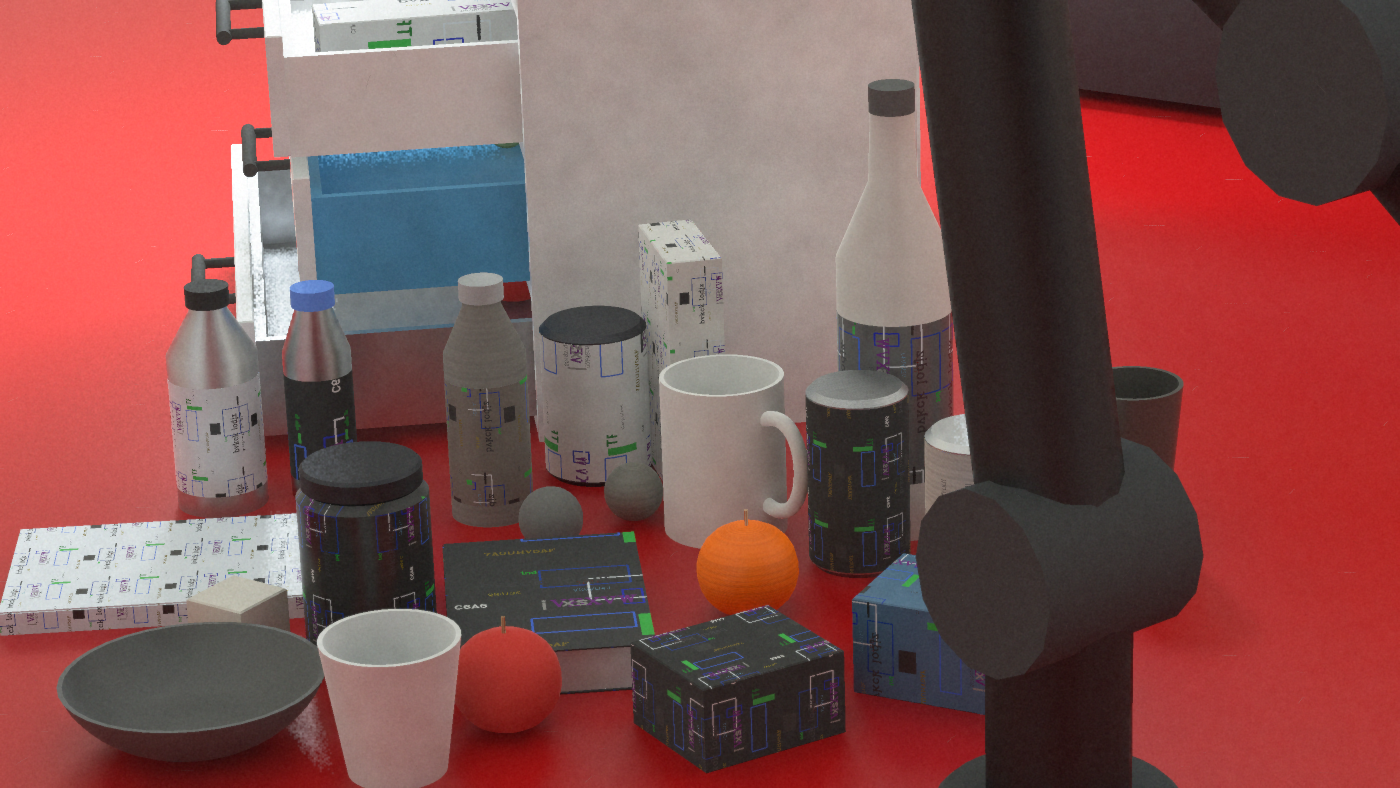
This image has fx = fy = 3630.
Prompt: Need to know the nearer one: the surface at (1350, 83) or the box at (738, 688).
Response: the surface at (1350, 83)

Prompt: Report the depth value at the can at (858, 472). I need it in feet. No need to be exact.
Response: 8 feet

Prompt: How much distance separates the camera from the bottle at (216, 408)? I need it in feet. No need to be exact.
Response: 8 feet

